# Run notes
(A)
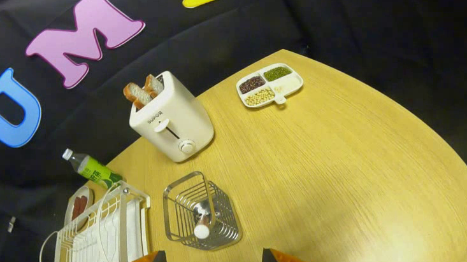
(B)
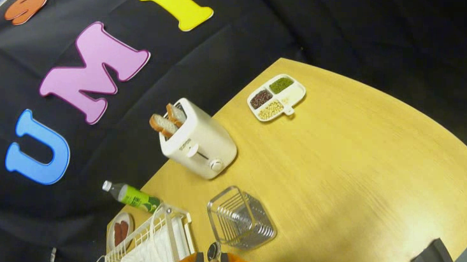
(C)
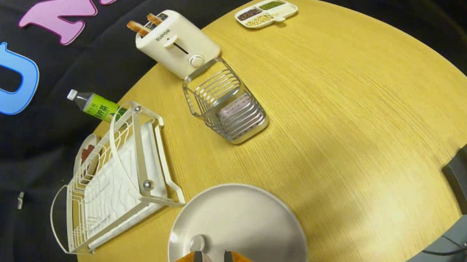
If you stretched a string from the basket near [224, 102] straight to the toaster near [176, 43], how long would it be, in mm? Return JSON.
{"answer_mm": 241}
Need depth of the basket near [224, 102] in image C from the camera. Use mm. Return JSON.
{"answer_mm": 225}
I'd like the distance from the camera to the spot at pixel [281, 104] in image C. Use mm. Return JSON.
{"answer_mm": 299}
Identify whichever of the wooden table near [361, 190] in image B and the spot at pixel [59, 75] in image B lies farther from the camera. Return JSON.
{"answer": "spot at pixel [59, 75] in image B"}
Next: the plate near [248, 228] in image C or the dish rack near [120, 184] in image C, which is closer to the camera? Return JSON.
{"answer": "plate"}
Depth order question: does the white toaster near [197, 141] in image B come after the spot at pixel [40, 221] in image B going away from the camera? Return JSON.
{"answer": false}
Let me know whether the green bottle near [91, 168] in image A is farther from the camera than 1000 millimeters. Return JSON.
{"answer": false}
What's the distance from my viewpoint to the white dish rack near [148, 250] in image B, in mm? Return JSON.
{"answer_mm": 468}
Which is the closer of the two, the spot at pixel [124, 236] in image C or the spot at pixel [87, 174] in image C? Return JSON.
{"answer": "spot at pixel [124, 236] in image C"}
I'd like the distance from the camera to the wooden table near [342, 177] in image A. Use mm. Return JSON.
{"answer_mm": 263}
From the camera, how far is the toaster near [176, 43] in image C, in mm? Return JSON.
{"answer_mm": 369}
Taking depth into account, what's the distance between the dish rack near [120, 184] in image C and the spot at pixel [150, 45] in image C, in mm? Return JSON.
{"answer_mm": 355}
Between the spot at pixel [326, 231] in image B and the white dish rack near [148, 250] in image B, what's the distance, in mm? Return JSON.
{"answer_mm": 495}
